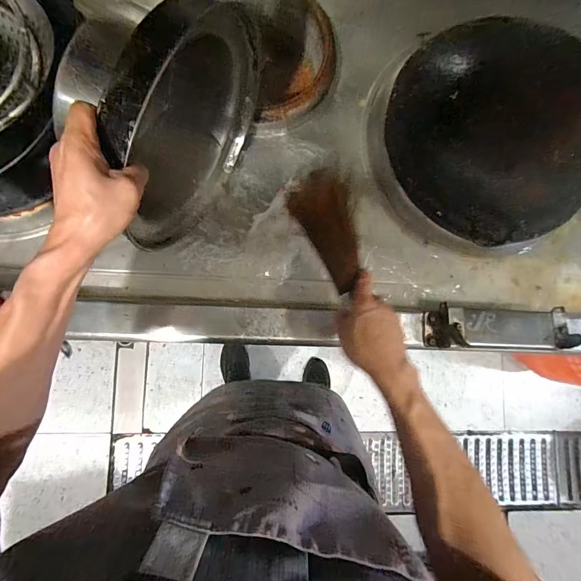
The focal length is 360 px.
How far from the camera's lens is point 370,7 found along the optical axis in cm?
71.2

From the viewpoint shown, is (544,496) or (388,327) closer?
(388,327)

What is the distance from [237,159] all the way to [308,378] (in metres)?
0.949

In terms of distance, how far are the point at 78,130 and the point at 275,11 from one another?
599 millimetres

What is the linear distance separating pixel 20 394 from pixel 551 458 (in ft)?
5.875

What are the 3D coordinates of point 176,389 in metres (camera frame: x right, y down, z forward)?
(-0.426, 0.370, 1.339)

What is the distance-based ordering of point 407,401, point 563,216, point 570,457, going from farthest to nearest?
point 570,457 → point 563,216 → point 407,401

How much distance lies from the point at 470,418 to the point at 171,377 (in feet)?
3.862

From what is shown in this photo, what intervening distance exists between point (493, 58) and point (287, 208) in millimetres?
378

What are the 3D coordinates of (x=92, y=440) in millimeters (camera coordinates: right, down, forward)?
(-713, 541, 1287)

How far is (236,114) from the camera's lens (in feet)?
1.869

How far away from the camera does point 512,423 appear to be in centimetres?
145.0

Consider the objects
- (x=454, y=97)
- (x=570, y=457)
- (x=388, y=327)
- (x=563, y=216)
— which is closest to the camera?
(x=388, y=327)

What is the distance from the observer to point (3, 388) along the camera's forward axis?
0.298 metres

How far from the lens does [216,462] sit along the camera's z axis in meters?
0.308

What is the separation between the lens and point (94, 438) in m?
1.291

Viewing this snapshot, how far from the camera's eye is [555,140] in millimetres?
520

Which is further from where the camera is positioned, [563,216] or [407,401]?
[563,216]

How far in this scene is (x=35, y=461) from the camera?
124.2 centimetres

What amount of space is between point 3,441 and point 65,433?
1.187 metres

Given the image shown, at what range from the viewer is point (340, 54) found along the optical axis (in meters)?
0.684

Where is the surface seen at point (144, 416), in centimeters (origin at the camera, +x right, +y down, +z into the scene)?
(-53.5, 46.3, 131.2)
